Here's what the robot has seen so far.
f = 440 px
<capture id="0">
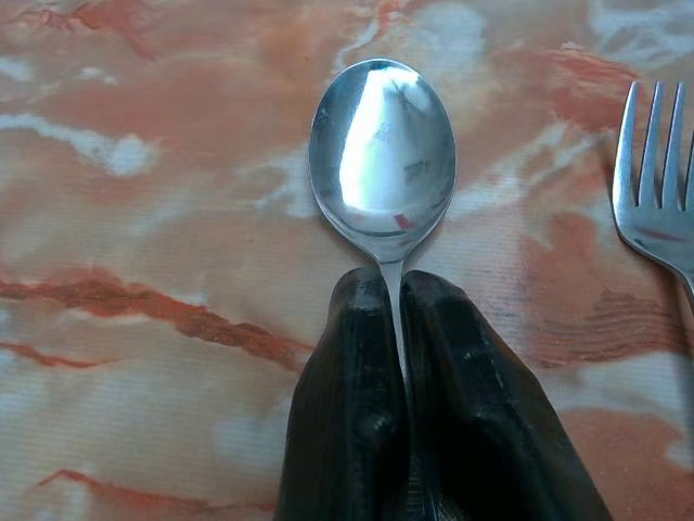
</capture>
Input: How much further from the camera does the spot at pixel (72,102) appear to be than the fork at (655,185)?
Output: 3.2 cm
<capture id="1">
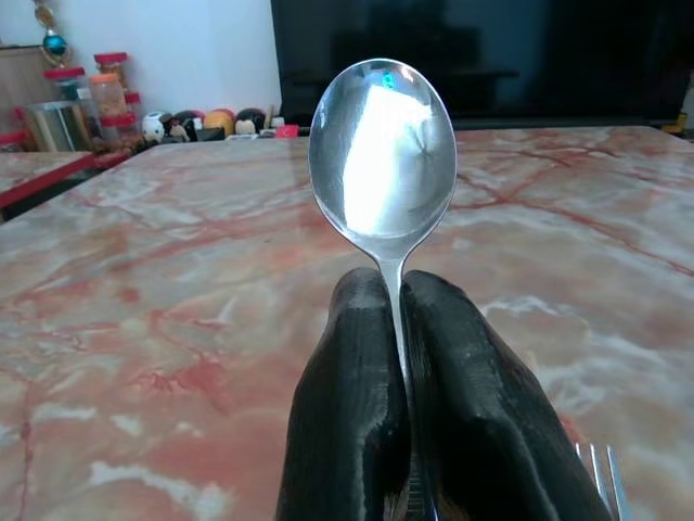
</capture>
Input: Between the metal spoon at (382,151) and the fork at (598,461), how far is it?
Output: 17.2 cm
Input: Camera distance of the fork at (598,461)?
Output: 18.9 cm
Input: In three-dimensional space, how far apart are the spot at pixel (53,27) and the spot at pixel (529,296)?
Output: 167.4 cm
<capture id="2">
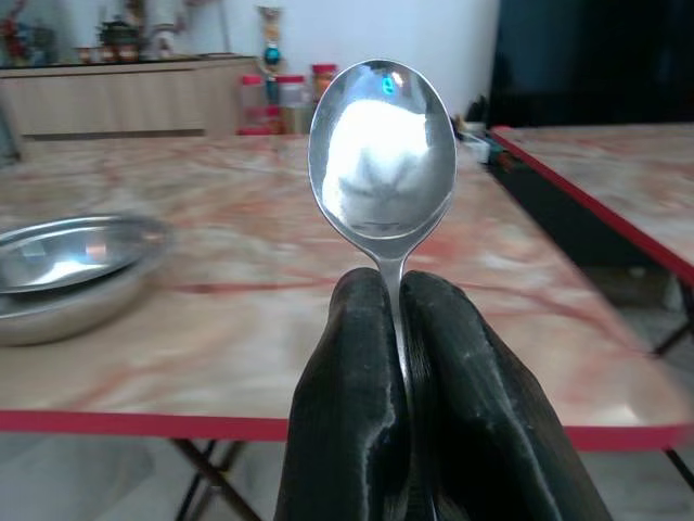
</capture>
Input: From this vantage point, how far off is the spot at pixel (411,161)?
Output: 12.0 cm
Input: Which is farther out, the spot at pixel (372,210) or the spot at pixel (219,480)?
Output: the spot at pixel (219,480)
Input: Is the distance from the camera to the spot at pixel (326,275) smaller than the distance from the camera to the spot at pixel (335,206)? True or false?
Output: false
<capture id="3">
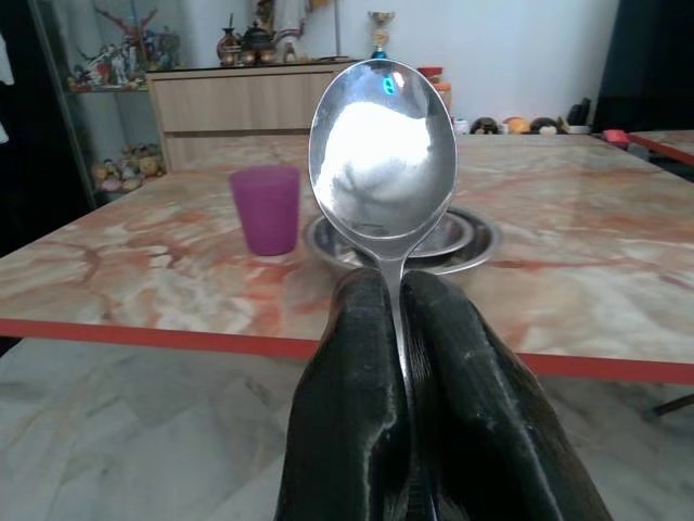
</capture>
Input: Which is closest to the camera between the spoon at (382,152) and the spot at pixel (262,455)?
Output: the spoon at (382,152)
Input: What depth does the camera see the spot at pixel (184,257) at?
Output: 45.8 cm
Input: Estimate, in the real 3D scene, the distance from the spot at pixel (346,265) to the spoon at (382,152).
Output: 22.8 cm
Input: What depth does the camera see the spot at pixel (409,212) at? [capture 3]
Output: 11.7 cm
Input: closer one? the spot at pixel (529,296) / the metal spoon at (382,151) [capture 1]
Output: the metal spoon at (382,151)
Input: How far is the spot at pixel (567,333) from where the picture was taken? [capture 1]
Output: 26.4 cm
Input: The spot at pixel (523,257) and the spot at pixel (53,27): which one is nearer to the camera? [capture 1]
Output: the spot at pixel (523,257)
